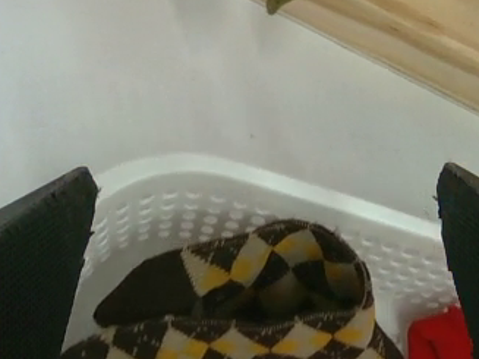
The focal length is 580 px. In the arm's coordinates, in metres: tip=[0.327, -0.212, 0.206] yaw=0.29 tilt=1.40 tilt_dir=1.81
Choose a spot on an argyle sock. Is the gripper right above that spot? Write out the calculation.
Argyle sock: at (218, 327)
Spot straight below the gripper: (169, 287)
Error right in the picture ≈ 0.024 m
Error up in the picture ≈ -0.015 m
Picture right, in the arm's axes = (cos(yaw), sin(yaw)) = (cos(0.29), sin(0.29)) = (0.958, 0.286)
Picture up, in the arm's axes = (-sin(yaw), cos(yaw)) = (-0.286, 0.958)
Move = error right · picture right + error up · picture up = 0.024 · (0.958, 0.286) + (-0.015) · (-0.286, 0.958) = (0.027, -0.008) m
Goal = tip + move = (0.327, -0.212) + (0.027, -0.008) = (0.354, -0.220) m
Length of the move = √(0.027² + (-0.008)²) = 0.028 m
Lined up (within 0.02 m)? 0.028 ≥ 0.02, so no
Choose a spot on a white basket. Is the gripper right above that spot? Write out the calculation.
White basket: at (166, 202)
Spot straight below the gripper: (169, 287)
Error right in the picture ≈ -0.007 m
Error up in the picture ≈ 0.036 m
Picture right, in the arm's axes = (cos(yaw), sin(yaw)) = (cos(0.29), sin(0.29)) = (0.958, 0.286)
Picture up, in the arm's axes = (-sin(yaw), cos(yaw)) = (-0.286, 0.958)
Move = error right · picture right + error up · picture up = -0.007 · (0.958, 0.286) + 0.036 · (-0.286, 0.958) = (-0.017, 0.032) m
Goal = tip + move = (0.327, -0.212) + (-0.017, 0.032) = (0.310, -0.180) m
Length of the move = √((-0.017)² + 0.032²) = 0.036 m
Lined up (within 0.02 m)? 0.036 ≥ 0.02, so no
